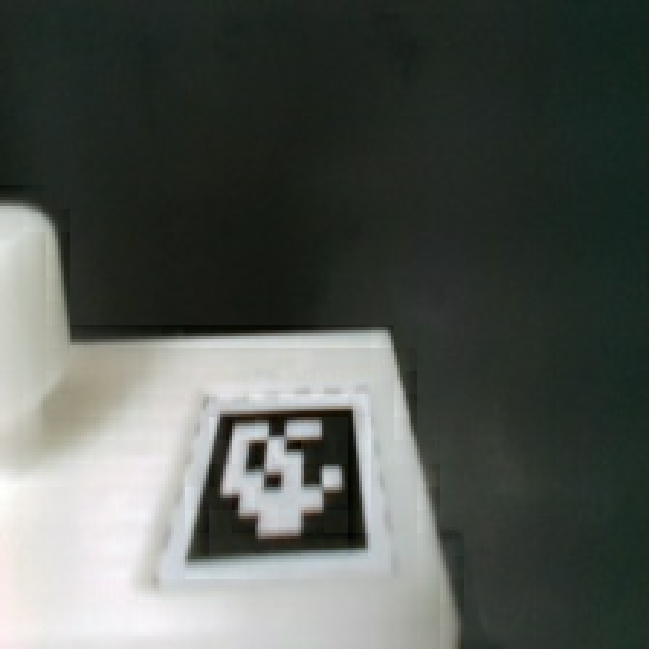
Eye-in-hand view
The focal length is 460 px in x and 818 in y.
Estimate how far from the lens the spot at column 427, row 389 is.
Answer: around 5.5 inches
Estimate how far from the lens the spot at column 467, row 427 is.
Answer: around 5.7 inches
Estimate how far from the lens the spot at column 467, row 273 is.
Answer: around 5.3 inches
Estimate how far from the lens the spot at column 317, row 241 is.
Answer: around 5.1 inches
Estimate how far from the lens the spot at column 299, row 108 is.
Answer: around 4.9 inches
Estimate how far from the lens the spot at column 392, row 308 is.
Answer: around 5.3 inches
